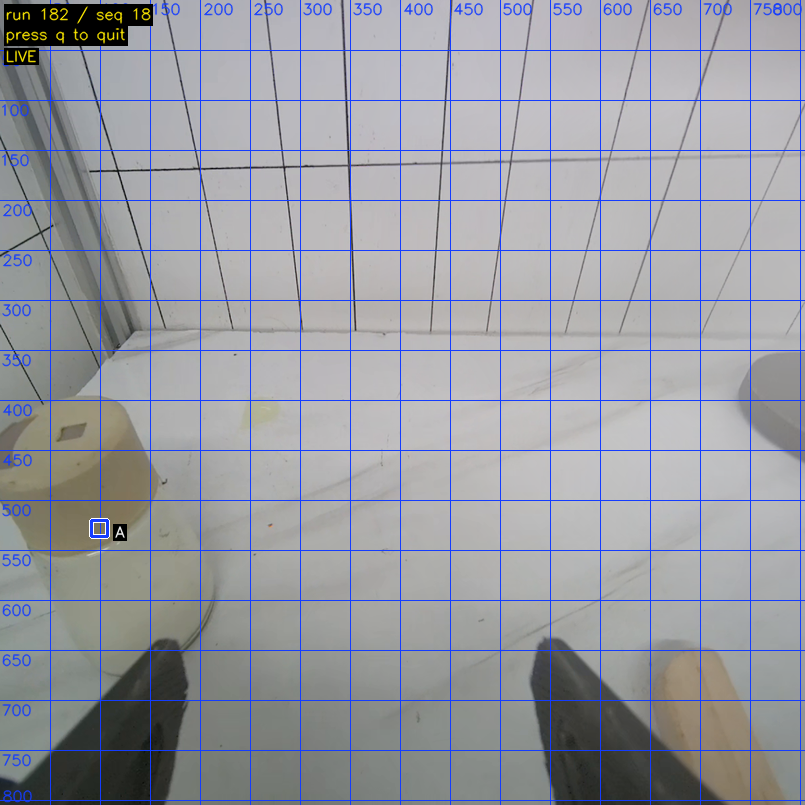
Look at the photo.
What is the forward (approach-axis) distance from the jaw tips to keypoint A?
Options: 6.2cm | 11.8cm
6.2cm

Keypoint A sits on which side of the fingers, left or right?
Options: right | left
left

